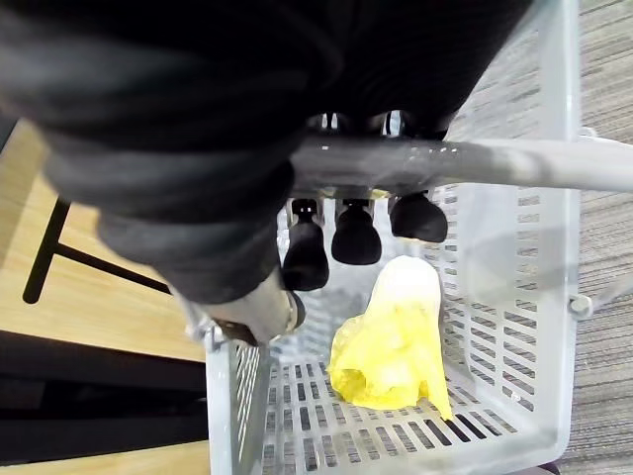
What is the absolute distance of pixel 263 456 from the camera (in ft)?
0.72

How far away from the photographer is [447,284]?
0.32m

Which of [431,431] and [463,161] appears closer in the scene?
[463,161]

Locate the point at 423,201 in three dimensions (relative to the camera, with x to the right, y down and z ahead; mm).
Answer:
(43, -18, 114)

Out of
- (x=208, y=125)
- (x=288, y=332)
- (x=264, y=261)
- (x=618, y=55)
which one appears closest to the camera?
(x=208, y=125)

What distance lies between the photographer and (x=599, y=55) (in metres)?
0.49

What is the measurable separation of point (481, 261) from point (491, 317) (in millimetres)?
50

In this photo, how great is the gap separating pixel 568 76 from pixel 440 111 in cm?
17.6

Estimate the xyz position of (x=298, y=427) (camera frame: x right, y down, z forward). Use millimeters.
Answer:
(-9, 147, 247)

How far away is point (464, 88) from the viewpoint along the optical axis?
67 mm

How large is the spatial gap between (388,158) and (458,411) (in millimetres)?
261

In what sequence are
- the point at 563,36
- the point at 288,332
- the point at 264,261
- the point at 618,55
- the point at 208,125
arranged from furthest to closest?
the point at 618,55
the point at 563,36
the point at 288,332
the point at 264,261
the point at 208,125

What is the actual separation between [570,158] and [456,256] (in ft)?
0.77

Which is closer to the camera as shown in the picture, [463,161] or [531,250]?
[463,161]

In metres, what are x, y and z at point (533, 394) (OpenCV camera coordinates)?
(0.175, 0.114, 0.234)

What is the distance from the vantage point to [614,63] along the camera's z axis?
18.63 inches

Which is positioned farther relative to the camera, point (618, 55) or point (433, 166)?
point (618, 55)

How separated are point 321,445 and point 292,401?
0.05 m

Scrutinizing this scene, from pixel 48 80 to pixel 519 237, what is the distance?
280 millimetres

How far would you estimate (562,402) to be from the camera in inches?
8.45

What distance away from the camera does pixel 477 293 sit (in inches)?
11.20

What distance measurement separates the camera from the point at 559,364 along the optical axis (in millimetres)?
213

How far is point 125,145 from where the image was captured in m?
0.04
